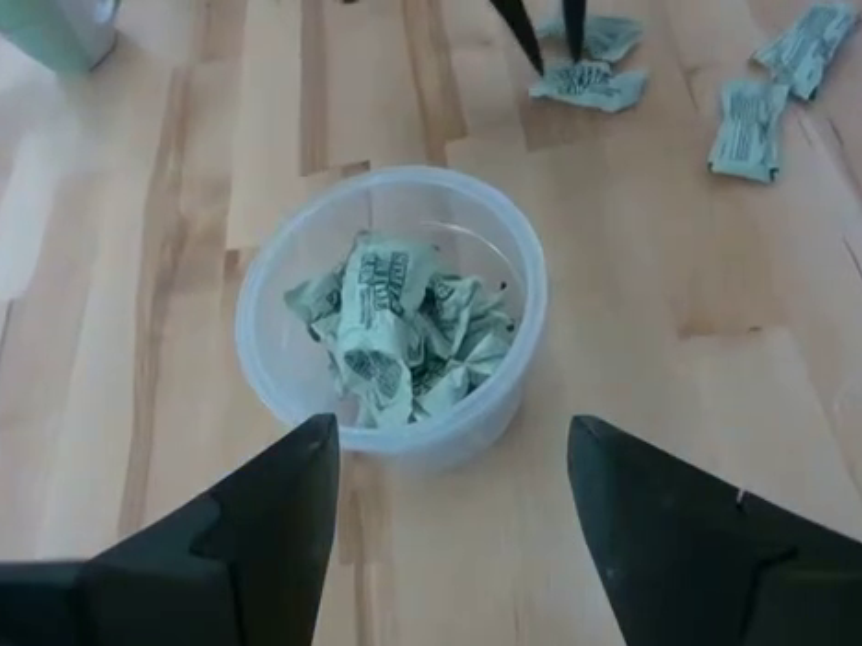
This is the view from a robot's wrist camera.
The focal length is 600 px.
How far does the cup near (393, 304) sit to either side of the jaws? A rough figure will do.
13mm to the left

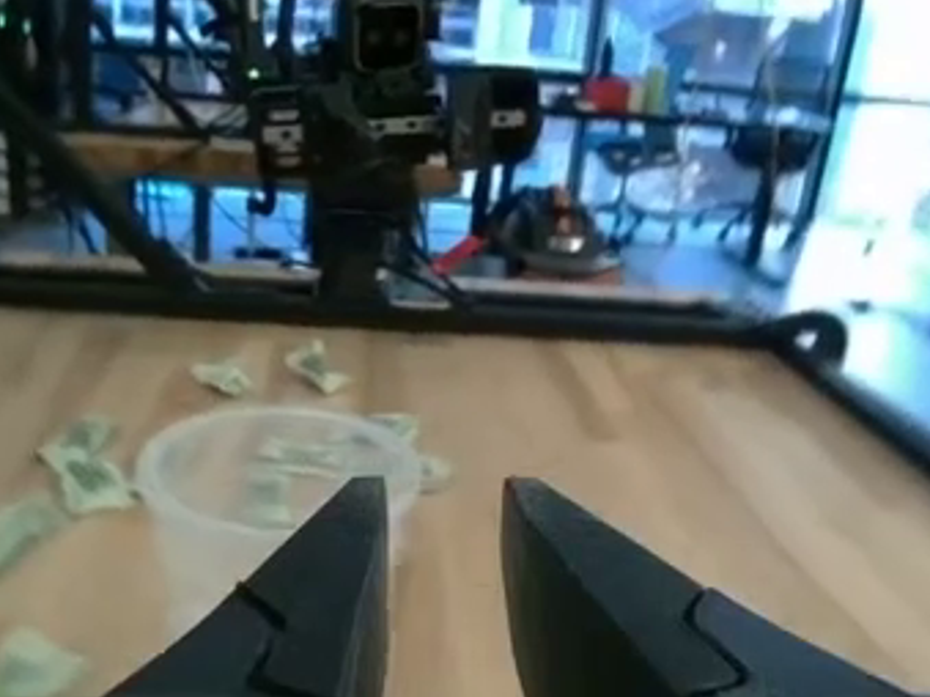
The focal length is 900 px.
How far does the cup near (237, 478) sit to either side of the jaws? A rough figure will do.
70mm to the left

